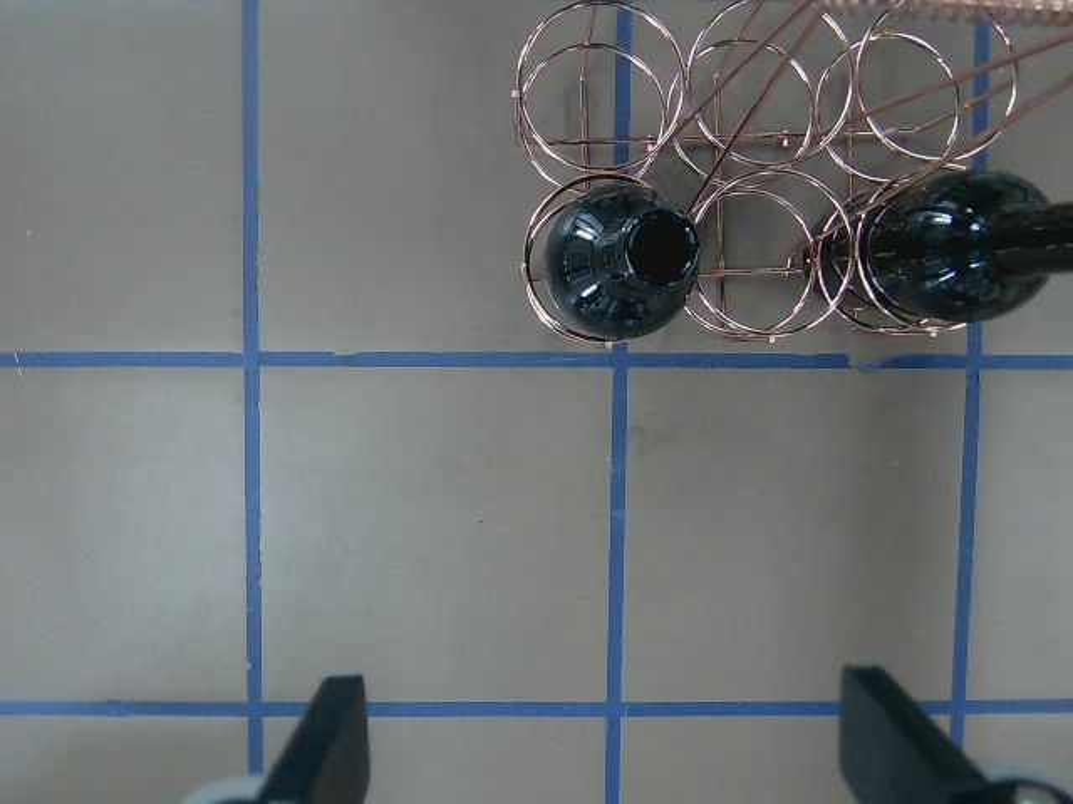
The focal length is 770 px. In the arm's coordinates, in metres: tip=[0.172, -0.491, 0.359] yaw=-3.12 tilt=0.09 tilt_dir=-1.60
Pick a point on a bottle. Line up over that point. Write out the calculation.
Bottle: pixel (621, 252)
Going straight down, the gripper lands at: (558, 486)
Offset right in the image ≈ 0.017 m
Offset up in the image ≈ 0.110 m
Image right, in the arm's axes = (cos(yaw), sin(yaw)) = (cos(-3.12), sin(-3.12)) = (-1.000, -0.022)
Image up, in the arm's axes = (-sin(yaw), cos(yaw)) = (0.022, -1.000)
Move = offset right × image right + offset up × image up = 0.017 × (-1.000, -0.022) + 0.110 × (0.022, -1.000) = (-0.015, -0.110) m
Target = tip + move = (0.172, -0.491) + (-0.015, -0.110) = (0.157, -0.601) m
Length of the move = √((-0.015)² + (-0.110)²) = 0.111 m
Lined up before moving (within 0.02 m)? 0.111 ≥ 0.02, so no
